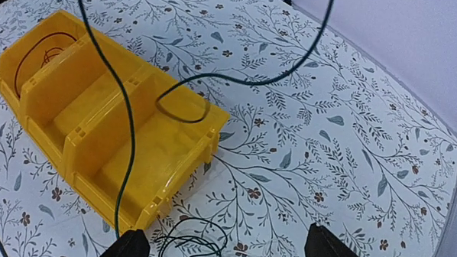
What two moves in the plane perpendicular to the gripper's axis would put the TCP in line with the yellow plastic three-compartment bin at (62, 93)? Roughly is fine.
Left 24 cm; down 4 cm.
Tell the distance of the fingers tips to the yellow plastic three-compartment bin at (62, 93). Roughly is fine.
35 cm.
